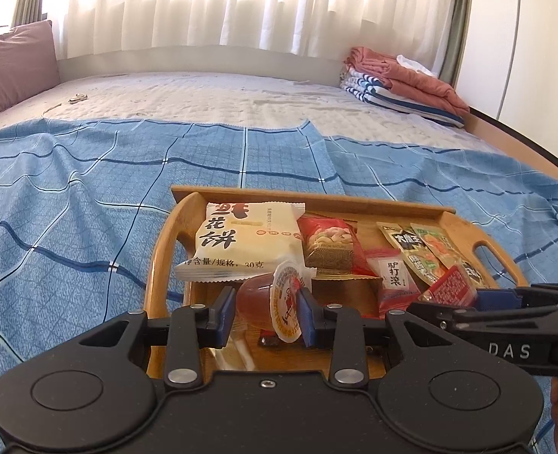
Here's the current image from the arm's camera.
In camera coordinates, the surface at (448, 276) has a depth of 18.5 centimetres.
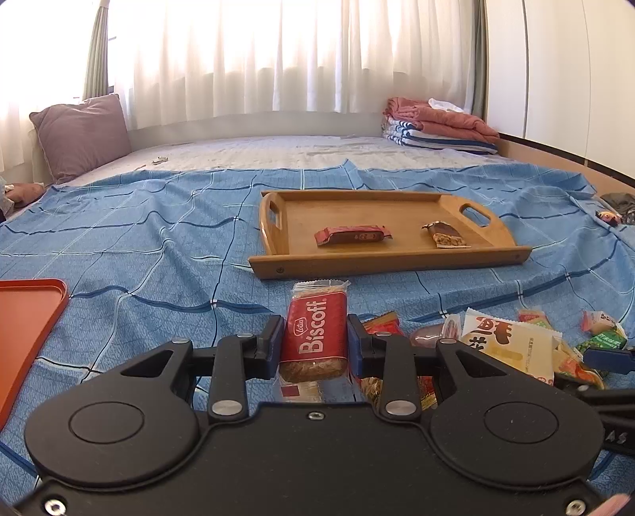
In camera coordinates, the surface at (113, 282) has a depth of 26.6 centimetres.
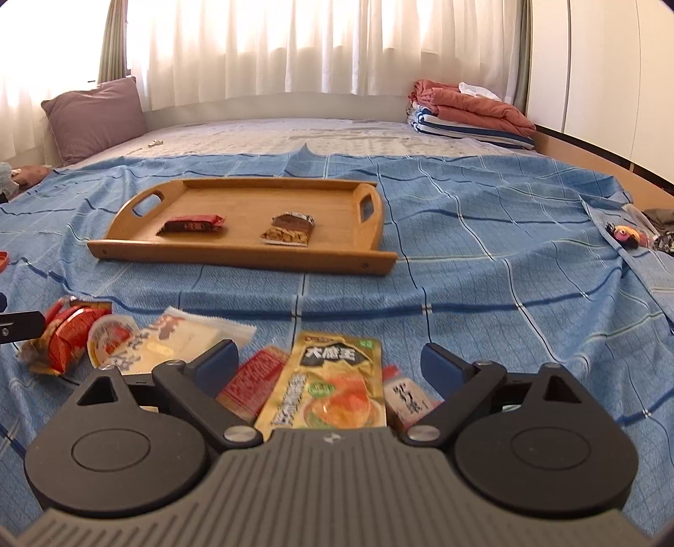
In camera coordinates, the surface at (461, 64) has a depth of 132.7 centimetres.
